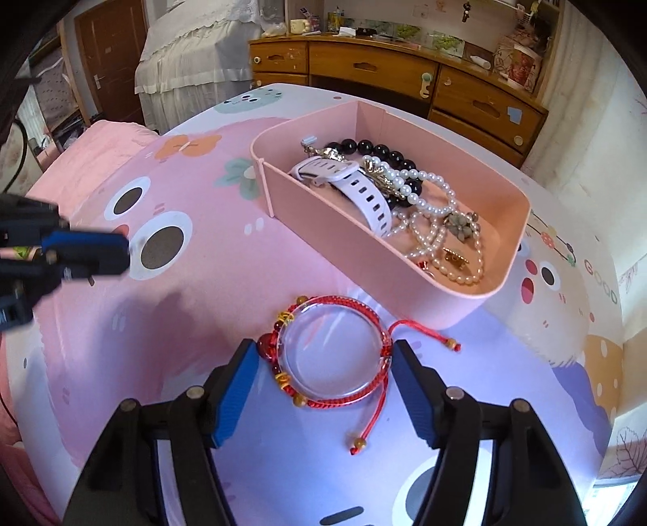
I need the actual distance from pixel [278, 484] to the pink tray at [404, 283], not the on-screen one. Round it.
I'd say 5 inches.
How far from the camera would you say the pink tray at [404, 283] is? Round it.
I'd estimate 4 inches.
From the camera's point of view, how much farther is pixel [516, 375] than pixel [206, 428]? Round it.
Depth difference is 2 inches.
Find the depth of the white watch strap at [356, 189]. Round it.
4 inches from the camera.
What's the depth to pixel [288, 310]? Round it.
It's 5 inches away.
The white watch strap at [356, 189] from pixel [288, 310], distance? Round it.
About 3 inches, straight-line.
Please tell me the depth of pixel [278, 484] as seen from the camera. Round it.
The camera is 3 inches from pixel [278, 484].
